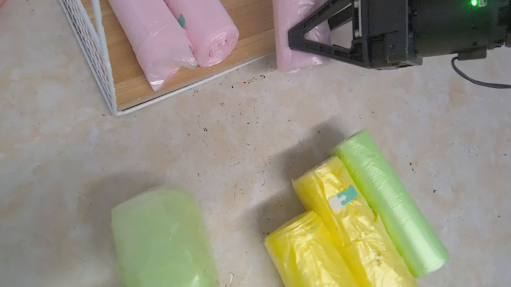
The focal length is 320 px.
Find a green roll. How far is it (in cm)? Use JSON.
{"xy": [414, 239], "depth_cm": 27.2}
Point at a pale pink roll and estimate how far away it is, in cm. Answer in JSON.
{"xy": [197, 9], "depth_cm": 29.4}
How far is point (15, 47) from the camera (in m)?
0.30
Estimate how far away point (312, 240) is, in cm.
25.0
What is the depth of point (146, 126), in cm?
29.8
